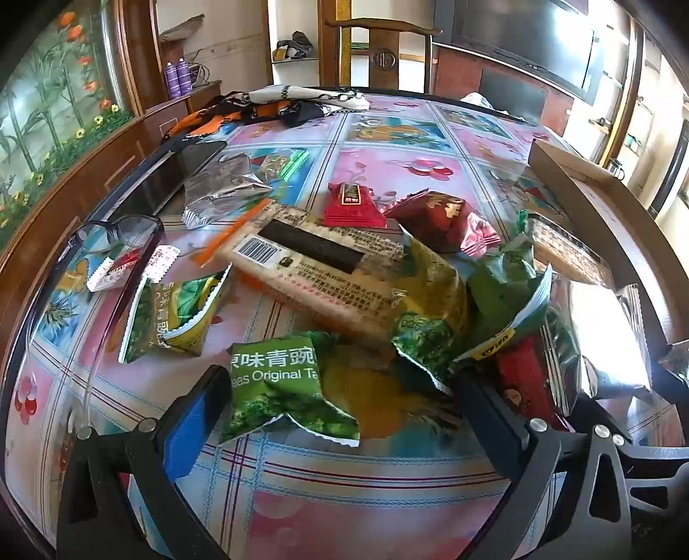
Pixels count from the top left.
- range to point (218, 316): 133 mm
- camera-to-point (352, 280) distance: 122 mm
- depth order point (289, 390) vs point (251, 321) - farther: point (251, 321)
- point (445, 147) depth value: 269 mm
- measured distance point (132, 396) to point (310, 470): 102 mm
- depth of point (310, 470): 90 mm
